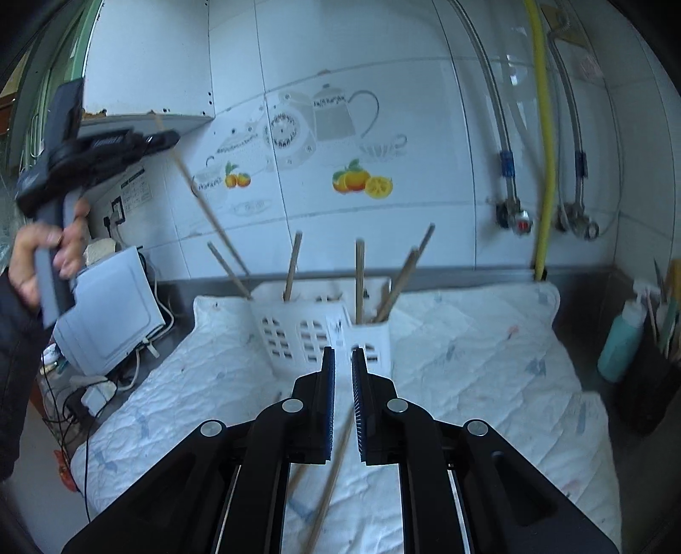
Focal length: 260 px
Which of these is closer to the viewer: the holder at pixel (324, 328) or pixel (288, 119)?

holder at pixel (324, 328)

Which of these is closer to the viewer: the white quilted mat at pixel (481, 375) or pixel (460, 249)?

white quilted mat at pixel (481, 375)

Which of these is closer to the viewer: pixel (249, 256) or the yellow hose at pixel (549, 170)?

yellow hose at pixel (549, 170)

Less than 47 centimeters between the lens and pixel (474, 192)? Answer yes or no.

Yes.

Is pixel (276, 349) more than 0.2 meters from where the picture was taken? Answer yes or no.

Yes.

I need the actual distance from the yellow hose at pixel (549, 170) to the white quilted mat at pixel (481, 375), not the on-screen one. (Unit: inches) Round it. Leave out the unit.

13

